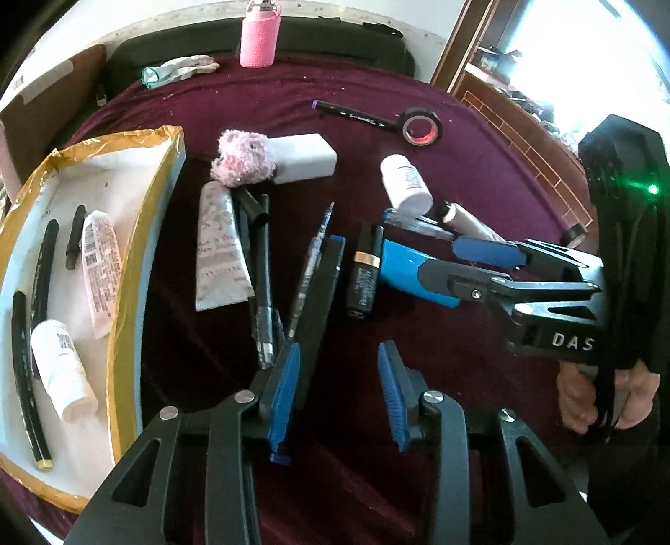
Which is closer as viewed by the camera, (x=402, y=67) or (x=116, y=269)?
(x=116, y=269)

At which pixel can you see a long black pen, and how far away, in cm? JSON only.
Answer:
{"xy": [318, 302], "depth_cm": 14.9}

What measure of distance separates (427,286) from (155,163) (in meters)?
0.262

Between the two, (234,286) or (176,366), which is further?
(234,286)

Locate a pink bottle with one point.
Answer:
(257,40)

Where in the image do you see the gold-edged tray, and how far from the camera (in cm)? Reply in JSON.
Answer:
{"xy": [125, 260], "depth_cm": 10.1}

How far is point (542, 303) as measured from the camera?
0.274 ft

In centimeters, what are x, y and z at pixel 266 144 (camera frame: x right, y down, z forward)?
(-5.5, -11.0, 17.7)

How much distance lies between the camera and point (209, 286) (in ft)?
0.468

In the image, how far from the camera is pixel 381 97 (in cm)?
39.2

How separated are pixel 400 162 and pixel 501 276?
152 millimetres

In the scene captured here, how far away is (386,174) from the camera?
0.218m

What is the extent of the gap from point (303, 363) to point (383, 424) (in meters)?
0.059

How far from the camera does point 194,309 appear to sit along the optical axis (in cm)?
13.8

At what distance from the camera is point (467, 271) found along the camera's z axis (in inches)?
4.76

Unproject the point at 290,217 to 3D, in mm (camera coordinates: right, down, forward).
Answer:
(-36, -51, 192)

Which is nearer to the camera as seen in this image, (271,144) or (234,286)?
(234,286)

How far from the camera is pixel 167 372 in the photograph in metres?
0.115

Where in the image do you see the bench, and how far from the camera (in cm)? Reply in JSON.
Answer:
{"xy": [460, 125], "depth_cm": 42.8}

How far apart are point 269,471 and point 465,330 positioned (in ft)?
0.533

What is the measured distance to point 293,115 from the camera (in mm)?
282
